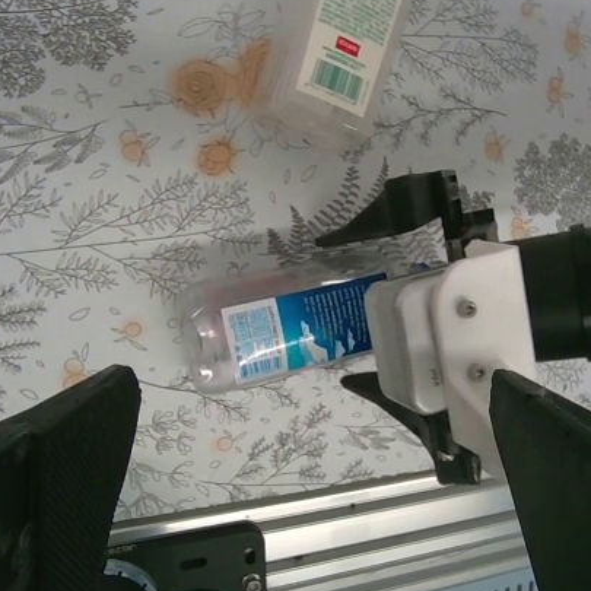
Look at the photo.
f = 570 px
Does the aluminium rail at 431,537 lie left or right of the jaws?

Right.

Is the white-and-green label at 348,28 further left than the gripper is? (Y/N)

N.

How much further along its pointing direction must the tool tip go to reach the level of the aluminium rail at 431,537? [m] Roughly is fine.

About 0.06 m.

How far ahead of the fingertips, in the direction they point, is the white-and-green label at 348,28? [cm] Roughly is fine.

About 20 cm.

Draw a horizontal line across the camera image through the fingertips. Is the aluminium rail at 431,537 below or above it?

Below.

